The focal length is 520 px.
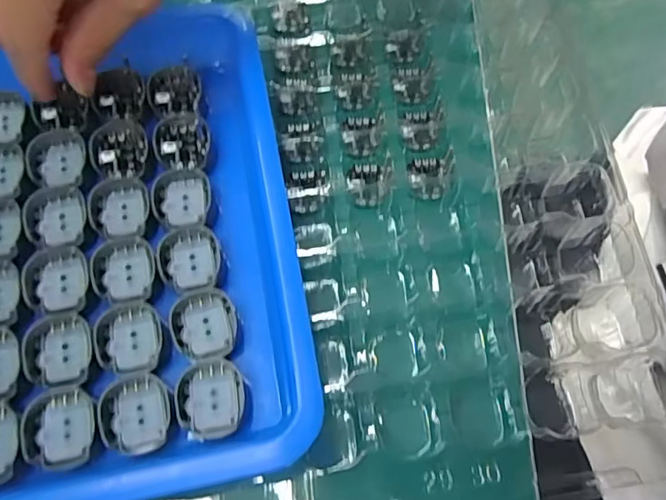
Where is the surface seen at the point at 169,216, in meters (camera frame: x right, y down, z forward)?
(-0.071, -0.014, 0.233)

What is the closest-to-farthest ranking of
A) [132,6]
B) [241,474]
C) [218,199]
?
1. [241,474]
2. [132,6]
3. [218,199]

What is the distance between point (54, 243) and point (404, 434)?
16.6 cm

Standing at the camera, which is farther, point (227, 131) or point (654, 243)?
point (654, 243)

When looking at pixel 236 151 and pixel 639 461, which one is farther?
pixel 639 461

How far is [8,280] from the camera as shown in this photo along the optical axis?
221 millimetres

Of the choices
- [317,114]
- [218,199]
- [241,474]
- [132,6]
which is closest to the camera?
[241,474]

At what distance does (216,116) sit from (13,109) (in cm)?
9.6

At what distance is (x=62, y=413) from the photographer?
0.647ft

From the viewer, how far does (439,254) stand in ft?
0.84

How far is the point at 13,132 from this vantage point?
256 millimetres

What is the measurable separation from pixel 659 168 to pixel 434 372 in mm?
228

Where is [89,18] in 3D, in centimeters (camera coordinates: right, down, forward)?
(-9.4, -9.0, 21.5)

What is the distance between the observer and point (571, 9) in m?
1.29

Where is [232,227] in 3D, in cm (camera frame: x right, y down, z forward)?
(-4.4, -0.9, 23.6)

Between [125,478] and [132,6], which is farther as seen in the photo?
[132,6]

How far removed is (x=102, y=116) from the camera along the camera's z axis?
25.4 cm

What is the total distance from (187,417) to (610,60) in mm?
1347

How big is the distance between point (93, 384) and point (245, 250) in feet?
0.26

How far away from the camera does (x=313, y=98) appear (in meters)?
0.30

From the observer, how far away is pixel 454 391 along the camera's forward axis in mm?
216

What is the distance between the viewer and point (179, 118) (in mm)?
251

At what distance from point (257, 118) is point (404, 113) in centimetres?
8.4
